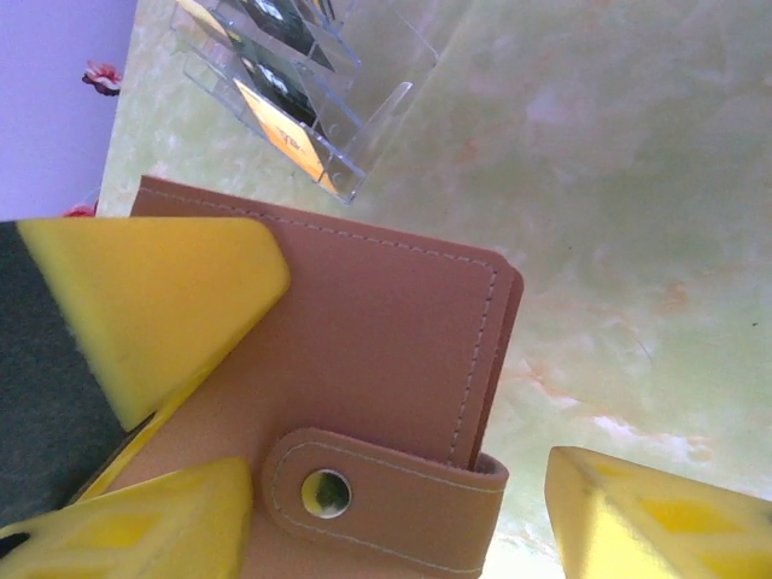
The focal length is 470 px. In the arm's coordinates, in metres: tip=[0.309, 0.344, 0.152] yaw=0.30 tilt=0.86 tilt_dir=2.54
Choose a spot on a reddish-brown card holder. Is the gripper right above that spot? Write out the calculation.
Reddish-brown card holder: at (362, 338)
Spot straight below the gripper: (398, 474)
Gap right in the image: about 0.001 m
Gap up in the image: about 0.026 m
Image right, in the arm's axes = (cos(yaw), sin(yaw)) = (cos(0.30), sin(0.30)) = (0.955, 0.296)
Image up, in the arm's axes = (-sin(yaw), cos(yaw)) = (-0.296, 0.955)
Move = gap right * image right + gap up * image up = 0.001 * (0.955, 0.296) + 0.026 * (-0.296, 0.955) = (-0.007, 0.025) m
Goal = tip + move = (0.309, 0.344) + (-0.007, 0.025) = (0.302, 0.369) m
Distance to move = sqrt((-0.007)^2 + 0.025^2) = 0.026 m
Lined up (within 0.02 m)? 0.026 >= 0.02, so no
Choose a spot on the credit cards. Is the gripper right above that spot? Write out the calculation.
Credit cards: at (279, 104)
Spot straight below the gripper: (398, 474)
Gap right in the image: about -0.147 m
Gap up in the image: about 0.188 m
Image right, in the arm's axes = (cos(yaw), sin(yaw)) = (cos(0.30), sin(0.30)) = (0.955, 0.296)
Image up, in the arm's axes = (-sin(yaw), cos(yaw)) = (-0.296, 0.955)
Move = gap right * image right + gap up * image up = -0.147 * (0.955, 0.296) + 0.188 * (-0.296, 0.955) = (-0.196, 0.136) m
Goal = tip + move = (0.309, 0.344) + (-0.196, 0.136) = (0.113, 0.480) m
Distance to move = sqrt((-0.196)^2 + 0.136^2) = 0.239 m
Lined up (within 0.02 m)? 0.239 >= 0.02, so no
